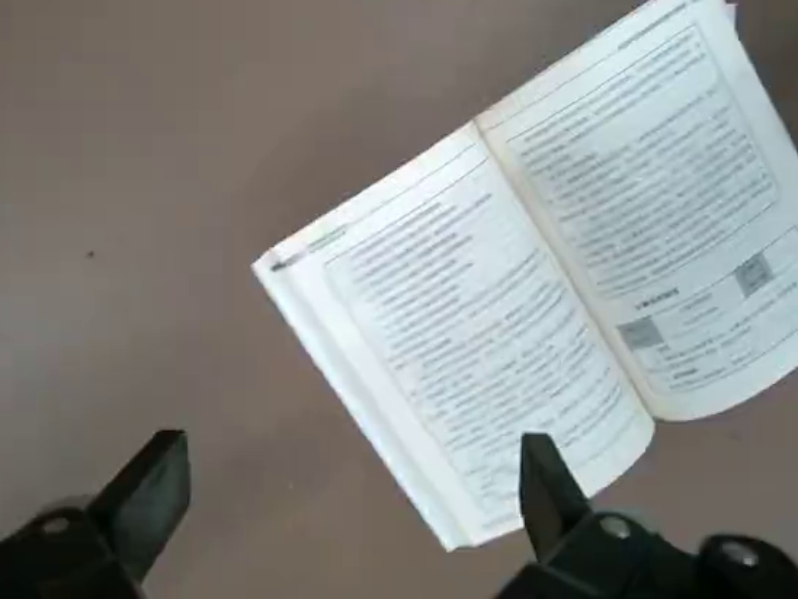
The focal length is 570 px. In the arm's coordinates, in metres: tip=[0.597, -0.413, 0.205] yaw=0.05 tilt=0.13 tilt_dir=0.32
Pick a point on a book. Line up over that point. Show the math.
Book: at (612, 258)
Where the gripper would land: (342, 313)
Offset right in the picture ≈ 0.167 m
Offset up in the picture ≈ 0.031 m
Picture right, in the arm's axes = (cos(yaw), sin(yaw)) = (cos(0.05), sin(0.05)) = (0.999, 0.050)
Picture up, in the arm's axes = (-sin(yaw), cos(yaw)) = (-0.050, 0.999)
Move = offset right · picture right + offset up · picture up = 0.167 · (0.999, 0.050) + 0.031 · (-0.050, 0.999) = (0.165, 0.039) m
Target = tip + move = (0.597, -0.413) + (0.165, 0.039) = (0.762, -0.374) m
Distance to move = √(0.165² + 0.039²) = 0.170 m
Lined up to begin with (within 0.02 m)? 0.170 ≥ 0.02, so no
